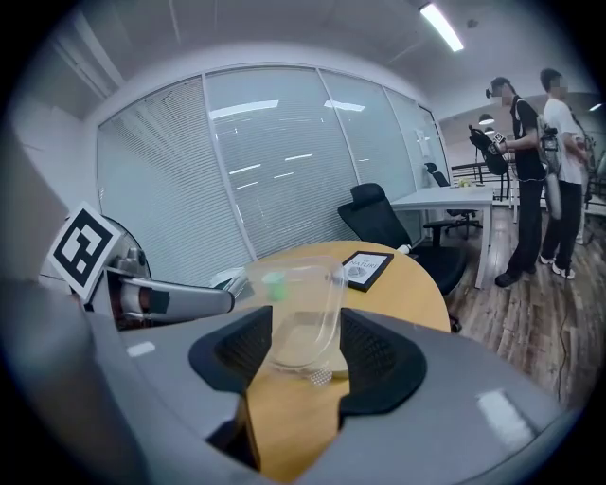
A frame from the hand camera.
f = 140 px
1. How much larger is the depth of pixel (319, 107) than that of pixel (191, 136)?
~31.8 centimeters.
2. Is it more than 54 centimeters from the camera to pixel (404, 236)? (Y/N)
Y.
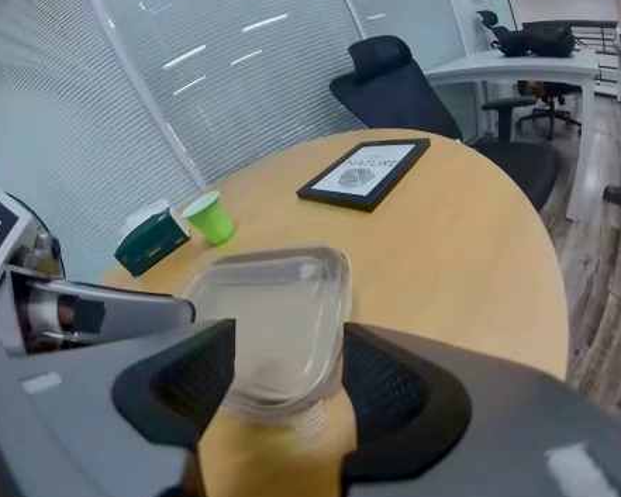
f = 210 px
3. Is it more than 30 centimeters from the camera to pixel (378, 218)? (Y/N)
N.
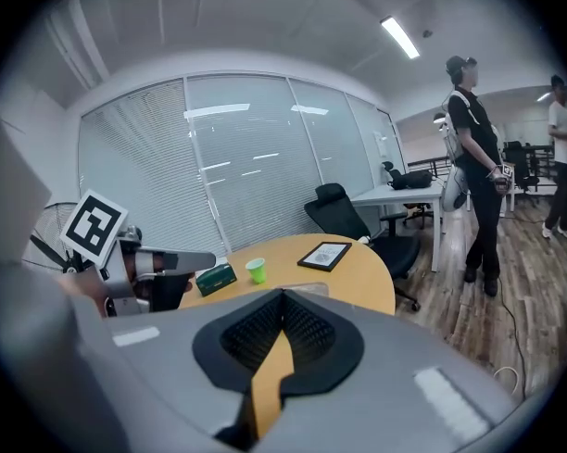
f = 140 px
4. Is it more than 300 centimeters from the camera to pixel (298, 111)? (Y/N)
N.
